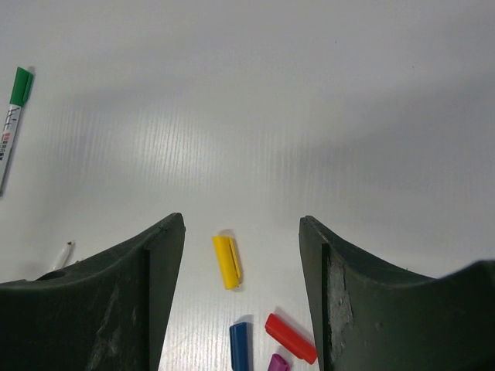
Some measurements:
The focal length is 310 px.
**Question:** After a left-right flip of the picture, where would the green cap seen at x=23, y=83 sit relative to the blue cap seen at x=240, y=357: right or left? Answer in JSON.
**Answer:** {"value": "right"}

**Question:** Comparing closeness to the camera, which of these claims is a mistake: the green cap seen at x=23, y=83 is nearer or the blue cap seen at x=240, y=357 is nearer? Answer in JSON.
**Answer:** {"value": "the green cap is nearer"}

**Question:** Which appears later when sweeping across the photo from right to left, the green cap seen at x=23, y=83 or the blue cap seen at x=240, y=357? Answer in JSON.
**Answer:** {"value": "the green cap"}

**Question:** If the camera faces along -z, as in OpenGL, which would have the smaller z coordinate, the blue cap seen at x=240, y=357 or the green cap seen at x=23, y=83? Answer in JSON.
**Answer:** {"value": "the green cap"}

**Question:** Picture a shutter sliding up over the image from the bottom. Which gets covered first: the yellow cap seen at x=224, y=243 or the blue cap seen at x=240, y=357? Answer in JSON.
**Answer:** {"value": "the blue cap"}

